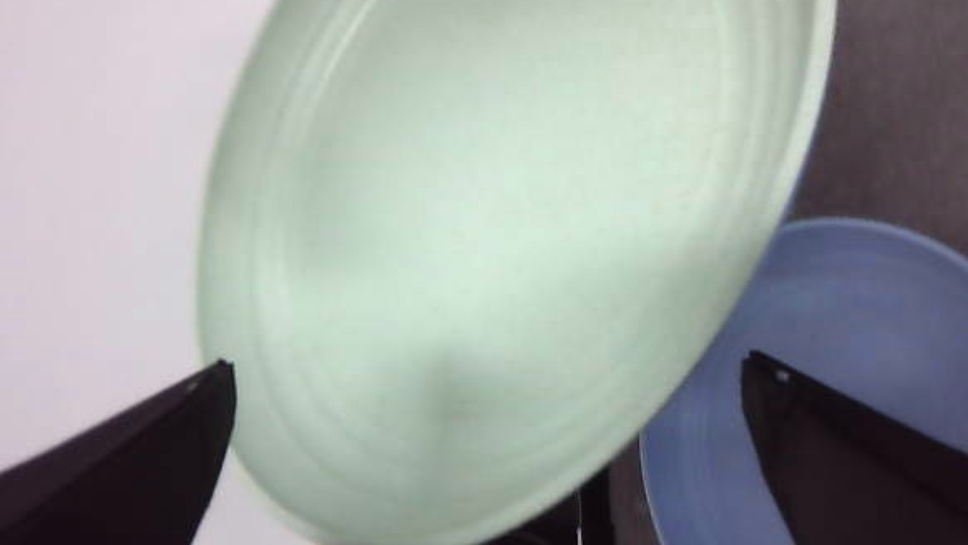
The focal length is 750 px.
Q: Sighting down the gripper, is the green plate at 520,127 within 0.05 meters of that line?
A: Yes.
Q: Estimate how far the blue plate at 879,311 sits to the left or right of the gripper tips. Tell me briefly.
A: Just about 0.165 meters to the right.
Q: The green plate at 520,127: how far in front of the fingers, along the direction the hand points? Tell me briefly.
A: I'd say 0.090 meters.
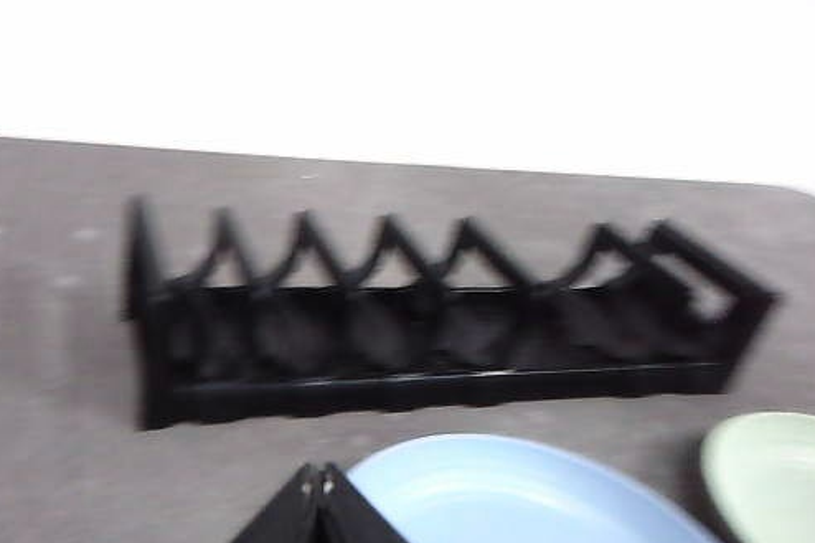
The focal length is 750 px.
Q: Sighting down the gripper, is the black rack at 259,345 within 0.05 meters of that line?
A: No.
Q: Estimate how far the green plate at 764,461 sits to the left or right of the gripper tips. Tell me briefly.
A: Just about 0.265 meters to the right.
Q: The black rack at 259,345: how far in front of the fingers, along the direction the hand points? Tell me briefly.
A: I'd say 0.287 meters.
